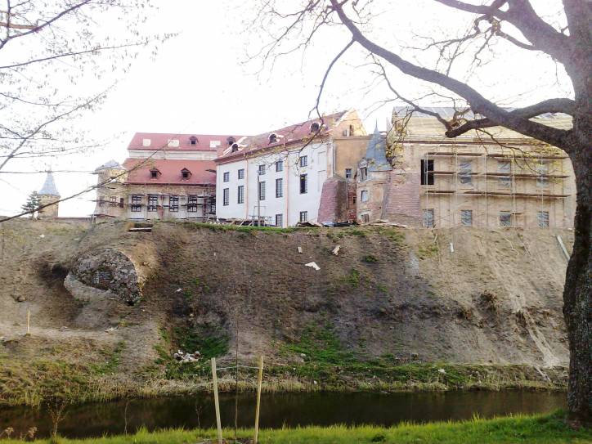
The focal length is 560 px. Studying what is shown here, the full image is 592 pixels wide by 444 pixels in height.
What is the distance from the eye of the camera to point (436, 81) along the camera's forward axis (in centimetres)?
1274

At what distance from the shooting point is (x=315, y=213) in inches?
2069

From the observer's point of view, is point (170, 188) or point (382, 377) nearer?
point (382, 377)

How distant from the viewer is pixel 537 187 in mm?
46656

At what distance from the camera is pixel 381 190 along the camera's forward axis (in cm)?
4594

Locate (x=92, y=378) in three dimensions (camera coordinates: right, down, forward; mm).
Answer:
(-8827, 6784, 24375)

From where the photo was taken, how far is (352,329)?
101 feet

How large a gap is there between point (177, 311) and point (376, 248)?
1355cm

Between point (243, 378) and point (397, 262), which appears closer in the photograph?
point (243, 378)

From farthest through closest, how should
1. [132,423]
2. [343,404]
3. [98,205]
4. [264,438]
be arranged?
[98,205]
[343,404]
[132,423]
[264,438]

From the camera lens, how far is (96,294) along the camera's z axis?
32.2 m

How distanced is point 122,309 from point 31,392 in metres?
9.25

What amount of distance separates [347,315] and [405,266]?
19.9 ft

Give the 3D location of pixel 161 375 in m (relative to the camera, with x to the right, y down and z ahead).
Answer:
(-6.22, 7.11, 25.97)

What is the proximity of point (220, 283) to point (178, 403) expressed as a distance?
41.2ft

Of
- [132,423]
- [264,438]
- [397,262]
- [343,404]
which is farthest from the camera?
[397,262]

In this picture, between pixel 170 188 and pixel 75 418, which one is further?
pixel 170 188

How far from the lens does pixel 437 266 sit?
118 feet

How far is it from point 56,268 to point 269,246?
13.3 m

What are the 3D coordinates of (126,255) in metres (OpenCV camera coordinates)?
(-10.19, 2.01, 33.69)

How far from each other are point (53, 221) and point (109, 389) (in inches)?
814

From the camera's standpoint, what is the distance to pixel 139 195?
68.1 metres

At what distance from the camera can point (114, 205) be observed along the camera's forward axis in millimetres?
66438
